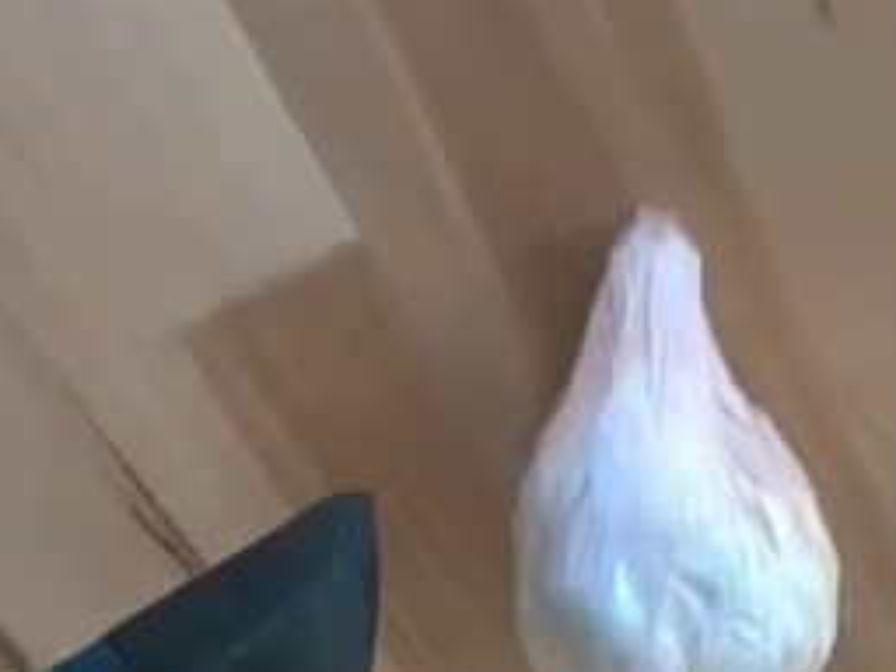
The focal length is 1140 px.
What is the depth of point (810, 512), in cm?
14.3
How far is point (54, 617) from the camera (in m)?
0.18
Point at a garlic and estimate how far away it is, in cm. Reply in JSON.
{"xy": [677, 554], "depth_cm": 13.1}
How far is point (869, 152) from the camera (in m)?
0.15
